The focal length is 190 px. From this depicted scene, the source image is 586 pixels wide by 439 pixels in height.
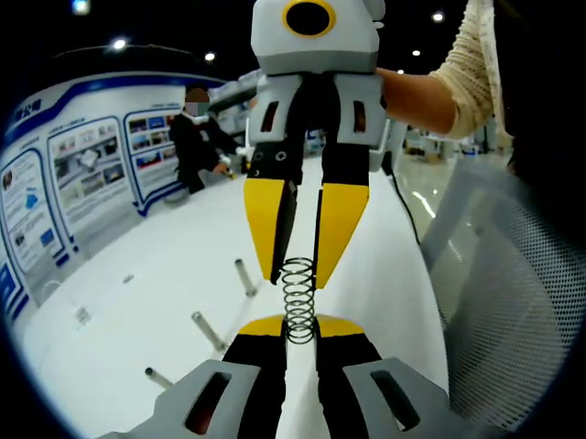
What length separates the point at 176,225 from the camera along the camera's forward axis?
2.051 ft

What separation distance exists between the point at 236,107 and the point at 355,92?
337.3 centimetres

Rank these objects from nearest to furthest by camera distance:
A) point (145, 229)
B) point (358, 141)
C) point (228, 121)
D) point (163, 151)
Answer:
point (358, 141)
point (145, 229)
point (163, 151)
point (228, 121)

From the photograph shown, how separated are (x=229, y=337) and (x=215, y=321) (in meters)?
0.037

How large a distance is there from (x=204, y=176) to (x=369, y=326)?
1.481 m

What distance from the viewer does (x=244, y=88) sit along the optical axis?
2.059m

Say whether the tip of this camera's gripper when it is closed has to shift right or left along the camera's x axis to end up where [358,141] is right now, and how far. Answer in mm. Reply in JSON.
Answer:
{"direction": "right", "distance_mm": 26}

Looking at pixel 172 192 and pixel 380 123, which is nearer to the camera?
pixel 380 123

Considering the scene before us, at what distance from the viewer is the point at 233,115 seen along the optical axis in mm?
2334

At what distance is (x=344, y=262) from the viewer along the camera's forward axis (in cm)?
29.5

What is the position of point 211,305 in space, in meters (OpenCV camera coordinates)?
(-0.123, 0.118, 0.248)

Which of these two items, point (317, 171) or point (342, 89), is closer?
point (342, 89)

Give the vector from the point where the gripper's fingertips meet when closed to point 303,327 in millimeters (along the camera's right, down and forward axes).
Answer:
(1, 0, -16)

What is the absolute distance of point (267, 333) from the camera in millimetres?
87

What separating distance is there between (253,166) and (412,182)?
3636 mm

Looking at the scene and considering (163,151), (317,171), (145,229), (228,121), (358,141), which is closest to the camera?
(358,141)

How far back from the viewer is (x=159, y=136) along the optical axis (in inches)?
71.34

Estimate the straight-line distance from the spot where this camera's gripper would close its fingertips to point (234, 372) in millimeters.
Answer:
66

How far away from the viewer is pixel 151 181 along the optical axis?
1.804 meters

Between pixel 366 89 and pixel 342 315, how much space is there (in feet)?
0.718

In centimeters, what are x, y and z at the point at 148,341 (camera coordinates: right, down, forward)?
(-21.0, 16.7, 17.8)

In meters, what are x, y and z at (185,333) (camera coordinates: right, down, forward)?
(-0.148, 0.146, 0.199)

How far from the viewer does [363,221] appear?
1.329 ft

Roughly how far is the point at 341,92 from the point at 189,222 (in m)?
0.669

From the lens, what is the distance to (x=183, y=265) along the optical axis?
35.9cm

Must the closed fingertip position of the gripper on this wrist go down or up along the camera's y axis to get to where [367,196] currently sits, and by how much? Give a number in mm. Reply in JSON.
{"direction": "up", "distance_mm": 71}

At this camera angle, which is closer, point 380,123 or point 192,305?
point 380,123
